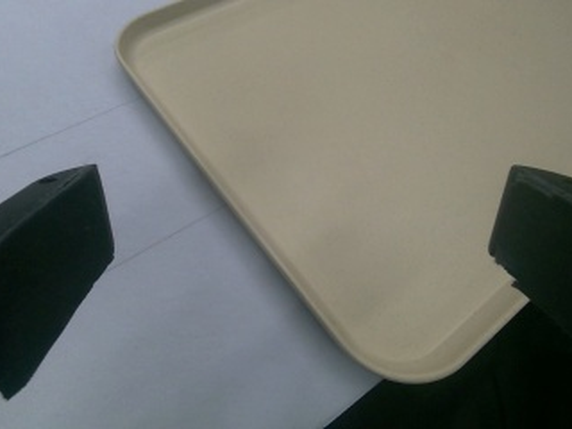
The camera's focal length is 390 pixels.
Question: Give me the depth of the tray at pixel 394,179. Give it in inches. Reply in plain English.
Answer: The depth of the tray at pixel 394,179 is 8.3 inches.

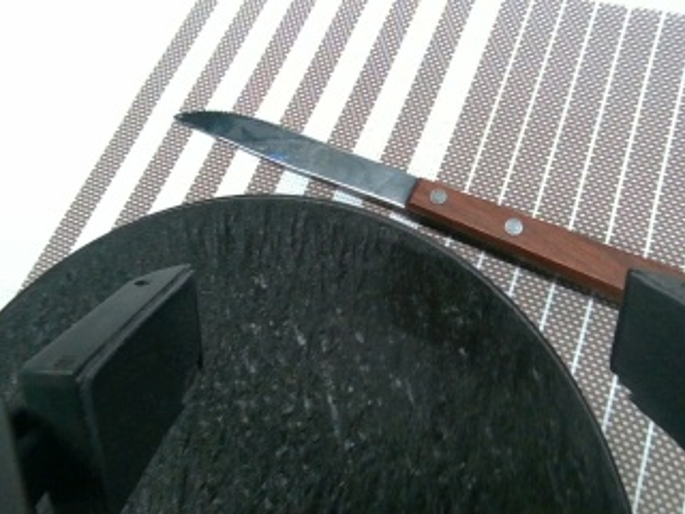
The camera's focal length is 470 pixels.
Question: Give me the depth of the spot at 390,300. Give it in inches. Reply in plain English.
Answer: The depth of the spot at 390,300 is 5.6 inches.

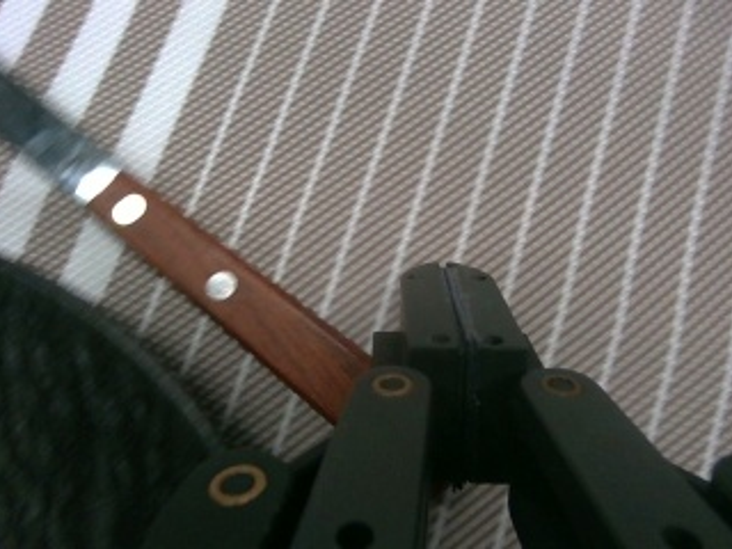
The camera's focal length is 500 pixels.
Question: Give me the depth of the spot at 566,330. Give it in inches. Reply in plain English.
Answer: The depth of the spot at 566,330 is 4.4 inches.

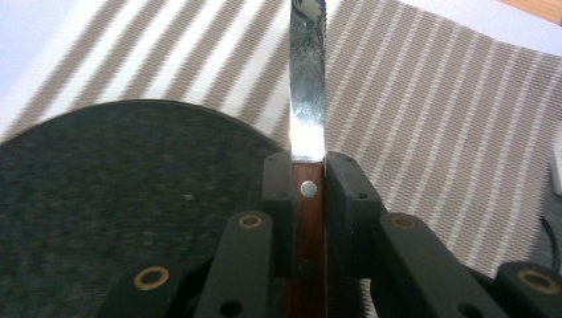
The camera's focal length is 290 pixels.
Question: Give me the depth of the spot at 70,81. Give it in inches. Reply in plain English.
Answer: The depth of the spot at 70,81 is 6.7 inches.

